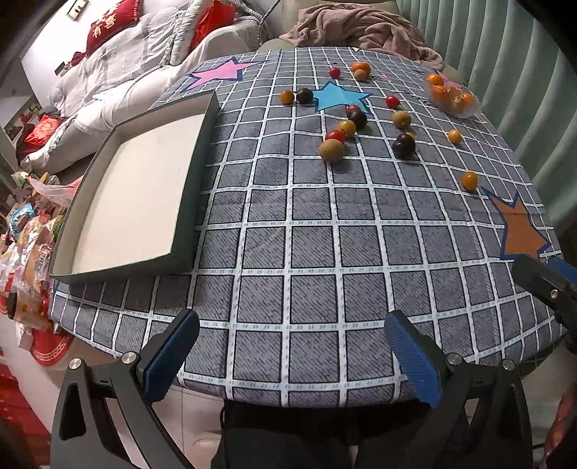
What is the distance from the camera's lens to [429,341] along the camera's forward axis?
0.243ft

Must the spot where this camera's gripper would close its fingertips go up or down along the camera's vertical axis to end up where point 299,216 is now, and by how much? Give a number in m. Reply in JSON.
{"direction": "up", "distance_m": 0.061}

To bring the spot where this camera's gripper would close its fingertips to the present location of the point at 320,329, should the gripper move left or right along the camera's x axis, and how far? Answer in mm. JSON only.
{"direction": "right", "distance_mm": 21}

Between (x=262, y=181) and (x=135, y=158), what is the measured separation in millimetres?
222

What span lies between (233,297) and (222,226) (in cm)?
6.7

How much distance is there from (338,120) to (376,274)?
0.213 metres

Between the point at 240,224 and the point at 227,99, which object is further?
the point at 227,99

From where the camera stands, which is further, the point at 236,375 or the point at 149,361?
the point at 236,375

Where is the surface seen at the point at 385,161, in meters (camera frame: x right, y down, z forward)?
(0.105, -0.096, 0.220)

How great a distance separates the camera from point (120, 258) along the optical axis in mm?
182

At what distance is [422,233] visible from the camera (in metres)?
0.177

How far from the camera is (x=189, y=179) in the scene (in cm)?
18.4

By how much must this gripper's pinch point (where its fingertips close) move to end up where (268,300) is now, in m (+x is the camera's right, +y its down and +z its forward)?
(-0.016, 0.005, 0.030)

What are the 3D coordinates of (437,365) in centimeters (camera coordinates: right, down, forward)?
(5.3, 4.3, 6.0)

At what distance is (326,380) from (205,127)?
287 mm

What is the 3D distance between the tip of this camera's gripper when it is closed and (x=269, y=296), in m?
0.035

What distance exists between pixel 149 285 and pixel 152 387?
14.0cm

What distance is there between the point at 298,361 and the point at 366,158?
0.210m

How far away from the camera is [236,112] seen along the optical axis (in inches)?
11.19

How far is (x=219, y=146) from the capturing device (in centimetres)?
24.7

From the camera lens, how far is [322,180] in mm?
209

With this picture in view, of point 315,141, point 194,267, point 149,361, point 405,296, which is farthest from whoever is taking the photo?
point 315,141

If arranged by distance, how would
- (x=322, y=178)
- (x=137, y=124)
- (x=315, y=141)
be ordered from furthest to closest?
(x=137, y=124), (x=315, y=141), (x=322, y=178)

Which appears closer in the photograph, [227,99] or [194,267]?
[194,267]

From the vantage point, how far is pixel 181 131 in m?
0.271

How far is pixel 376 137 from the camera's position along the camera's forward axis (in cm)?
24.0

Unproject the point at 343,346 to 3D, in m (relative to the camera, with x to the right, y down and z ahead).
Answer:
(0.036, 0.070, 0.141)
